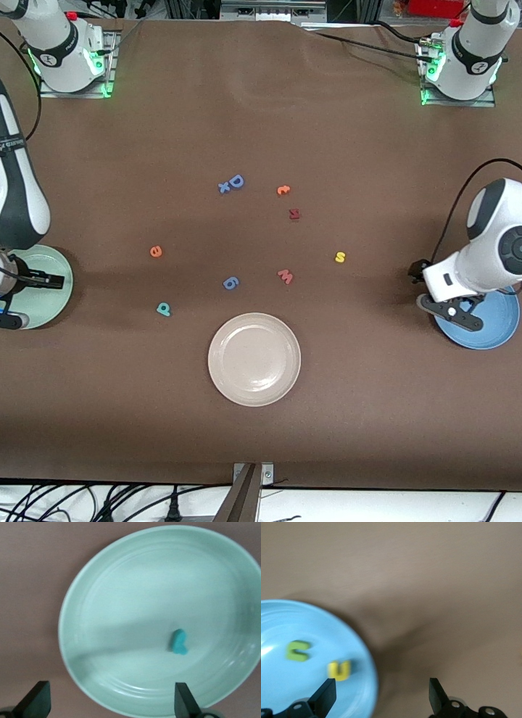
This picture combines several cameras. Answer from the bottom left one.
Operator: Can you tell me the distance from the gripper's fingers to the green plate near (116, 584)?
Robot: 9.0 centimetres.
